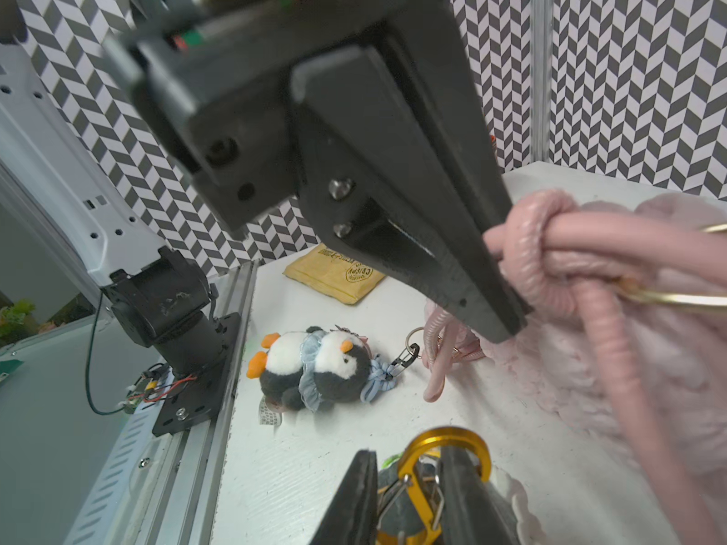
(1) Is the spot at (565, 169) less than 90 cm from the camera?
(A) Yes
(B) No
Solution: (A)
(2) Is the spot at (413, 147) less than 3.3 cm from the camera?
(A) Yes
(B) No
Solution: (B)
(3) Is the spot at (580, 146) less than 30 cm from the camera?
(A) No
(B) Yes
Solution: (A)
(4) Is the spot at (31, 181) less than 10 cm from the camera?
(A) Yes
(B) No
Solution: (B)
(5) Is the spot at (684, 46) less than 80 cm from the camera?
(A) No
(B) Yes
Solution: (B)
